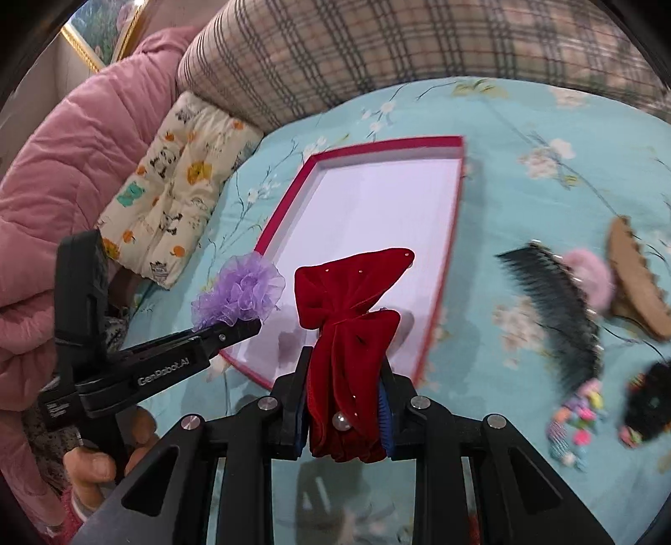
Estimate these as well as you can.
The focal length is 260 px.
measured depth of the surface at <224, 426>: 2.6 inches.
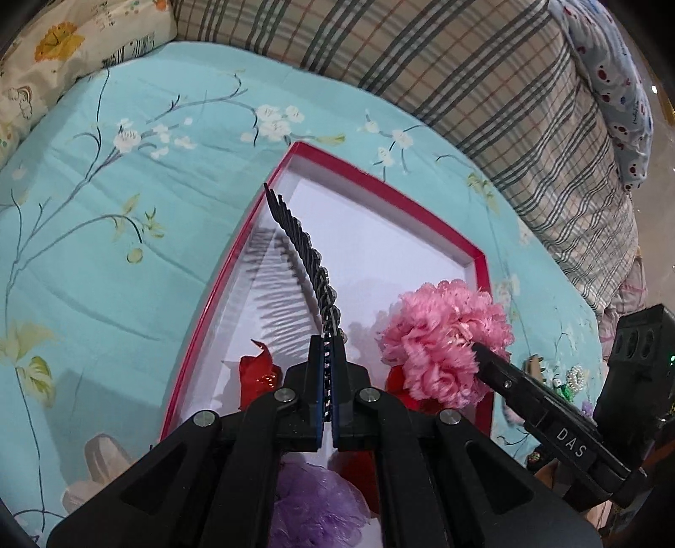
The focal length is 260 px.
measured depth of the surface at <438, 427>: 2.4 inches.
